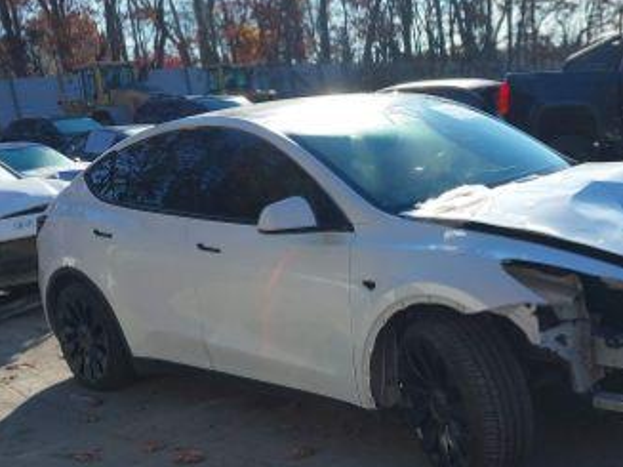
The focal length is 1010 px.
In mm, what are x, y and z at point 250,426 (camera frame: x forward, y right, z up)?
(5582, -337, -1069)

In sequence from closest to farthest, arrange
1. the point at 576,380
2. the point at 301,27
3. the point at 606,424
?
the point at 576,380, the point at 606,424, the point at 301,27

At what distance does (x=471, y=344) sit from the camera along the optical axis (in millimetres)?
4105

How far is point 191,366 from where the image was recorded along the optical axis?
18.5ft

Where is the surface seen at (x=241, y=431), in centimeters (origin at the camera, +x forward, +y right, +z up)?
(551, -38, -109)

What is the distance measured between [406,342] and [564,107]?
29.1 ft

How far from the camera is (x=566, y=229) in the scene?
410cm

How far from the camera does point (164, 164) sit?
587 centimetres

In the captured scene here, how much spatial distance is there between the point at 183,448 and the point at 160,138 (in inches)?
71.8

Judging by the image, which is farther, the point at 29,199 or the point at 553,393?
the point at 29,199

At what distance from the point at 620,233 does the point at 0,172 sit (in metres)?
7.55

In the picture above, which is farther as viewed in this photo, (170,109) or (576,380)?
(170,109)

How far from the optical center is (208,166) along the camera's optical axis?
554cm

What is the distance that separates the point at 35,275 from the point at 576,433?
5.69 meters

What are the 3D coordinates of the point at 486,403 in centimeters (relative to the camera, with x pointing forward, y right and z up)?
(407, 72, -70)

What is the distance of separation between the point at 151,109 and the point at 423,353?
23967 millimetres

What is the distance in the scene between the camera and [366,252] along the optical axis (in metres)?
4.53

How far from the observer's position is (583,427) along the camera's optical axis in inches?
192

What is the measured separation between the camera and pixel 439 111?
5728mm

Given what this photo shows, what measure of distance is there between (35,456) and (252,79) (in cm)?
3613

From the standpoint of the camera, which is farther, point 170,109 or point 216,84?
point 216,84

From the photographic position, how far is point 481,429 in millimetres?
4102

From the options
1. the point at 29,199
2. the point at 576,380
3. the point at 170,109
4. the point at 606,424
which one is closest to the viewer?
the point at 576,380
